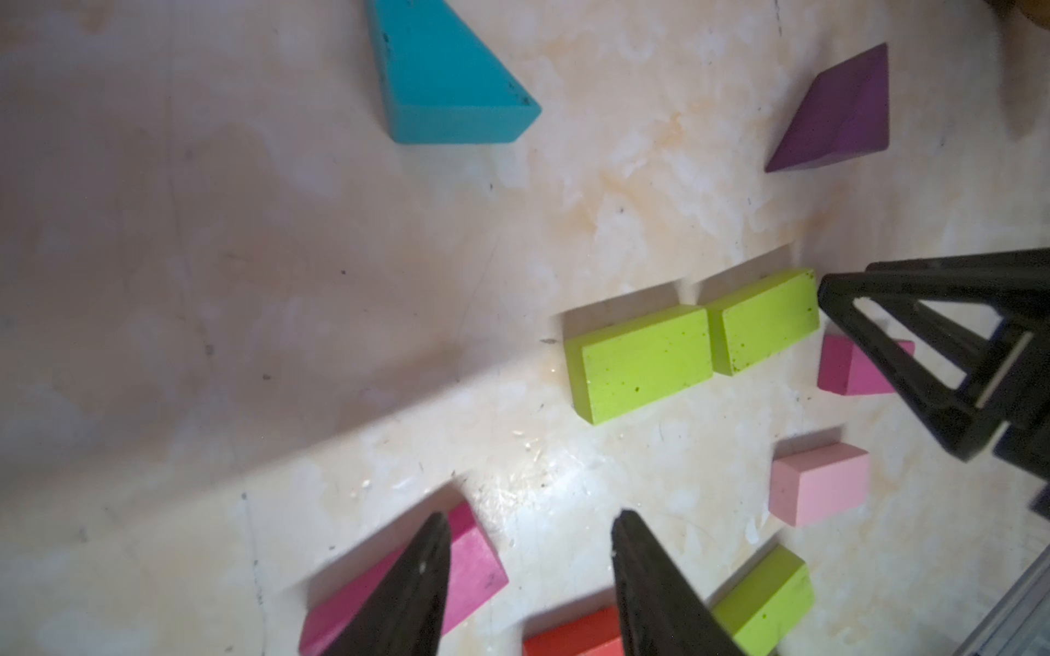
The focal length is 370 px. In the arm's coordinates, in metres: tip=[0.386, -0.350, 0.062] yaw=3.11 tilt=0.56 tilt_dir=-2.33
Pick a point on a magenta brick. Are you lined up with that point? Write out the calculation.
Magenta brick: at (471, 563)
Spot straight below the gripper: (482, 460)
Error right in the picture ≈ -0.008 m
Error up in the picture ≈ -0.027 m
Picture right, in the arm's axes = (cos(yaw), sin(yaw)) = (cos(3.11), sin(3.11)) = (-1.000, 0.032)
Picture up, in the arm's axes = (-sin(yaw), cos(yaw)) = (-0.032, -1.000)
Move = error right × picture right + error up × picture up = -0.008 × (-1.000, 0.032) + (-0.027) × (-0.032, -1.000) = (0.009, 0.027) m
New position = tip + move = (0.386, -0.350) + (0.009, 0.027) = (0.395, -0.323) m
Distance to move = √(0.009² + 0.027²) = 0.028 m
Lined up (within 0.02 m)? 0.028 ≥ 0.02, so no
